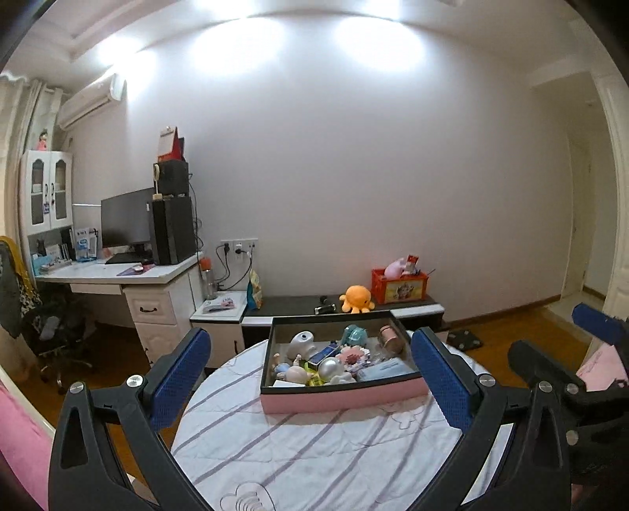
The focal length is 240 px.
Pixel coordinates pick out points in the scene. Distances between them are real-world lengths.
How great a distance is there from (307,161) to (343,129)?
323 millimetres

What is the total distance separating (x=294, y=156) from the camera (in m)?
1.41

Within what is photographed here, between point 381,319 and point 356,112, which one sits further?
point 356,112

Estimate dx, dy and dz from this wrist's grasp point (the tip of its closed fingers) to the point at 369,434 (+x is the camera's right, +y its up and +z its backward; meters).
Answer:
(0.089, -0.220, -0.144)

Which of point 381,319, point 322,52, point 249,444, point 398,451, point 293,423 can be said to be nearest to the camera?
point 398,451

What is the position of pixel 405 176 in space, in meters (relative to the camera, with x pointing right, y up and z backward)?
(0.647, 0.549, -1.458)

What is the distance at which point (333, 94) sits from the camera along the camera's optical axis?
1.32m

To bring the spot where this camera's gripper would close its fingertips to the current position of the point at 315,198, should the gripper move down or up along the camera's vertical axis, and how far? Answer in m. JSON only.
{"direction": "up", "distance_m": 0.409}

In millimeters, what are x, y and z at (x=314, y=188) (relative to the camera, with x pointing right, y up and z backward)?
(37, 434, -1457)

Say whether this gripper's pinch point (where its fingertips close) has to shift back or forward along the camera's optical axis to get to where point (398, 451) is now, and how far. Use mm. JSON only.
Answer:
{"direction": "forward", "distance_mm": 105}

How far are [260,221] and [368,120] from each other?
3.198ft

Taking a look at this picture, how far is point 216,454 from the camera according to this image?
0.766 ft

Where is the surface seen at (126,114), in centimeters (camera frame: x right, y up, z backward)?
(-143.8, 114.5, -124.9)

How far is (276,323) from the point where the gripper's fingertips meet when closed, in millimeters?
428

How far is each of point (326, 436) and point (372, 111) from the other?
1.68 metres

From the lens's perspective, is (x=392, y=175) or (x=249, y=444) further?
(x=392, y=175)

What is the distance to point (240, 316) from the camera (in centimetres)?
125.3

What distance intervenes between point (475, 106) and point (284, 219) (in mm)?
1817

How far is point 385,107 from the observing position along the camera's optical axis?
134.5cm

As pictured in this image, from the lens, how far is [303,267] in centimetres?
156.5

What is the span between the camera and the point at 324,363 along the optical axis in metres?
0.38

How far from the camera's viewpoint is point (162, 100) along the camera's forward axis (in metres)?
1.25

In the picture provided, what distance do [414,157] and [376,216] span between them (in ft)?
1.67

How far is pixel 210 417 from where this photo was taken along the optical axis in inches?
11.93

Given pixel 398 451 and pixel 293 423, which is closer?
pixel 398 451

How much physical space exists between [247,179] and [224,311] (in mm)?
808

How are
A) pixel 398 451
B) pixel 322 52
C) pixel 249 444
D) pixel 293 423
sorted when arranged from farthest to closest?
pixel 322 52 > pixel 293 423 > pixel 249 444 > pixel 398 451
